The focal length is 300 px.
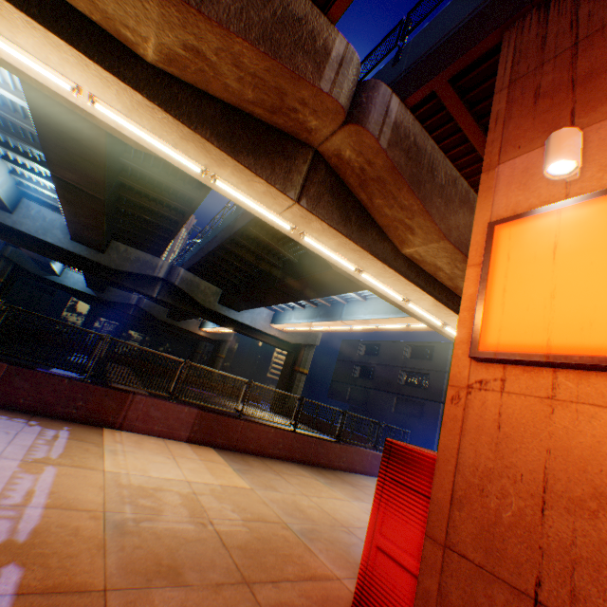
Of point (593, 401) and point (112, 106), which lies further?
point (112, 106)

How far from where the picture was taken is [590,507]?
2.21m

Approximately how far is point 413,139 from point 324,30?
2.88 meters

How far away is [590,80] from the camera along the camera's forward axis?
3.53 metres

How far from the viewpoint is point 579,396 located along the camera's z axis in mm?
2492

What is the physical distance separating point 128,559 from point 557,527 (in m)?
4.15

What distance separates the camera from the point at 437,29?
23.2ft

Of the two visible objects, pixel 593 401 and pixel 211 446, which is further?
pixel 211 446

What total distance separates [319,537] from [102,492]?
3637mm

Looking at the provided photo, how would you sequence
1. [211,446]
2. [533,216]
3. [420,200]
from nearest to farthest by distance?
[533,216] → [420,200] → [211,446]

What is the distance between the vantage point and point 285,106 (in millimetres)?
6113

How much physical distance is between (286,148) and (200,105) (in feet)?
6.34

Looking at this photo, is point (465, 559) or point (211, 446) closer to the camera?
point (465, 559)

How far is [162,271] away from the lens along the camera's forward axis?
24328mm

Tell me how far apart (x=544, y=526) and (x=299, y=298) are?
1648cm

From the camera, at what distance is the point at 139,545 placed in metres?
3.63

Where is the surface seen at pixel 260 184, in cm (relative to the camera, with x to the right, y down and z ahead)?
(-95, -262, 667)

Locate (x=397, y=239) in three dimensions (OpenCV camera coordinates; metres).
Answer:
(2.60, -1.77, 8.38)

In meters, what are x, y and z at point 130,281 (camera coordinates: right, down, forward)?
(-13.85, -1.78, 24.28)

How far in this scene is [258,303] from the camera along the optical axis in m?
22.7

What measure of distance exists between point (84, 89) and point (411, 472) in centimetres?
816

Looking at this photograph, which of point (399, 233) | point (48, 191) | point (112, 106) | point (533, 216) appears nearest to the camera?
point (533, 216)

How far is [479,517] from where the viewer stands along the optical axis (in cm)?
271
